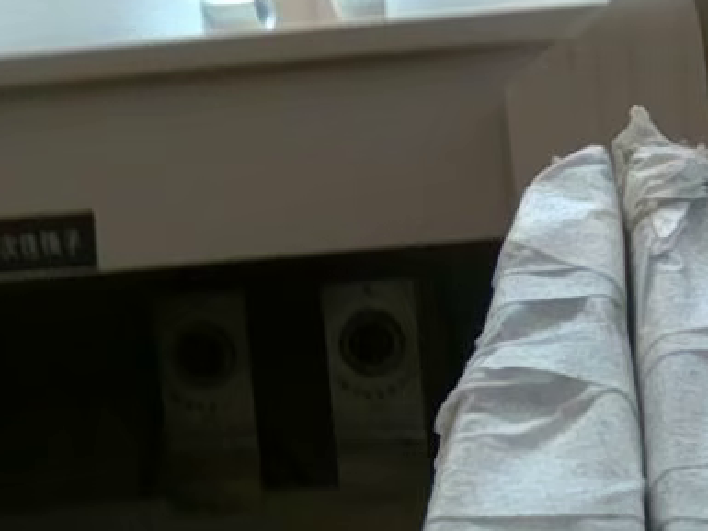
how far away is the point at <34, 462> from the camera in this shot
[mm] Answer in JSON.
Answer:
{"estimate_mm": 1059}
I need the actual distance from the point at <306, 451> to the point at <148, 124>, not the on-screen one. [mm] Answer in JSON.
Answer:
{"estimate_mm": 470}
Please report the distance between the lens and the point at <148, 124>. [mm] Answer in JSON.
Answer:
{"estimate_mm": 618}
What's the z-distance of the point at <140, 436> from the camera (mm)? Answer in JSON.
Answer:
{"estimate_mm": 1046}
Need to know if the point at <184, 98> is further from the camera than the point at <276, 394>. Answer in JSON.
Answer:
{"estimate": false}
